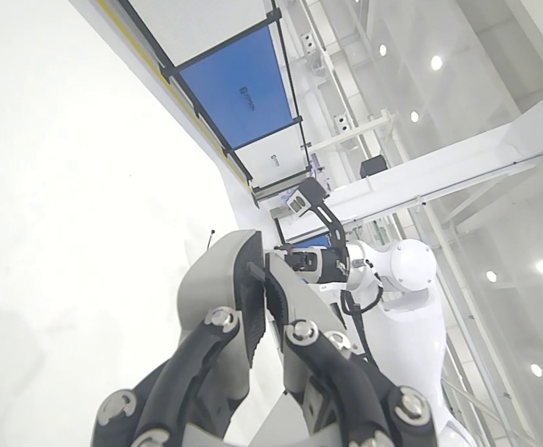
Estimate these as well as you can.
Is the spot at <45, 310> more than 10 centimetres from where the picture was taken? (Y/N) Y
Is the spot at <481, 242> more than 300 centimetres from where the picture was taken? (Y/N) Y
Is the spot at <368, 115> more than 740 centimetres from where the picture was taken? (Y/N) N
Is the spot at <107, 314> more than 12 centimetres from where the picture was taken? (Y/N) Y
Is the spot at <453, 254> more than 300 centimetres from where the picture was taken? (Y/N) Y
Is the spot at <449, 81> more than 220 centimetres from where the picture was taken? (Y/N) Y
Where along the depth axis is the spot at <240, 60>, counting from the camera? No need to be exact. Write numbers in words. two hundred forty-five centimetres
